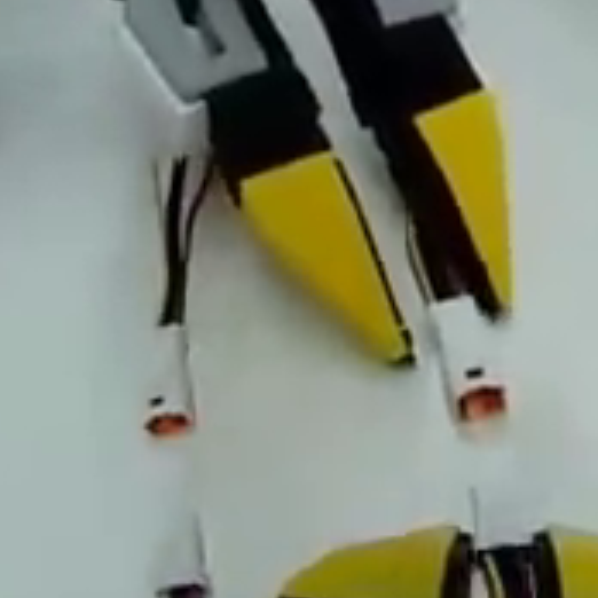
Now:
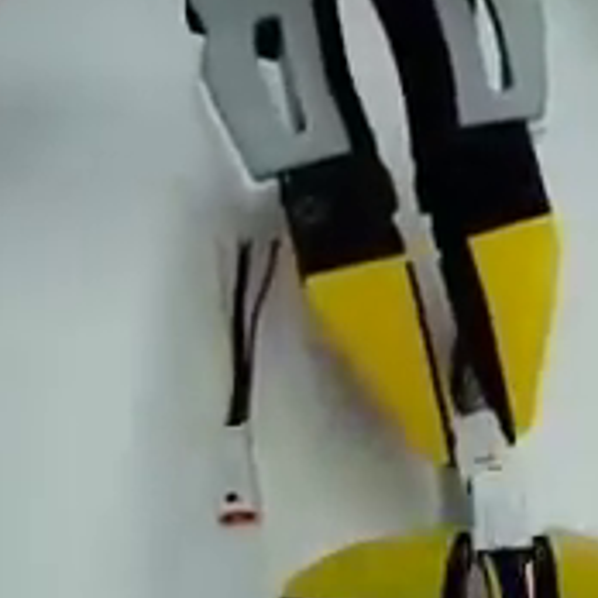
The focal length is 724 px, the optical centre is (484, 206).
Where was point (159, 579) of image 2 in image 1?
[90, 506]
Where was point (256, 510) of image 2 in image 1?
[188, 414]
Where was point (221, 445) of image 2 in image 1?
[156, 349]
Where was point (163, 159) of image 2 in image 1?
[100, 107]
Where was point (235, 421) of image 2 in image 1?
[168, 320]
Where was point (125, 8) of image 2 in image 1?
out of view
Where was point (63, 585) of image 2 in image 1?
out of view
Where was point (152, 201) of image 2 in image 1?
[89, 143]
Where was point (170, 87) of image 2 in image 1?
[107, 47]
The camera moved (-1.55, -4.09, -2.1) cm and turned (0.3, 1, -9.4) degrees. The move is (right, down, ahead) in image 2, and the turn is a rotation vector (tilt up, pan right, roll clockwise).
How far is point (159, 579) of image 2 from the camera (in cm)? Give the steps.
Same point in image 1: (90, 506)
Lens distortion: too large to triangulate
Estimated depth ≈ 14.5 cm
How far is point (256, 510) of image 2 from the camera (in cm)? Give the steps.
Same point in image 1: (188, 414)
Lens distortion: too large to triangulate
Estimated depth ≈ 16.3 cm
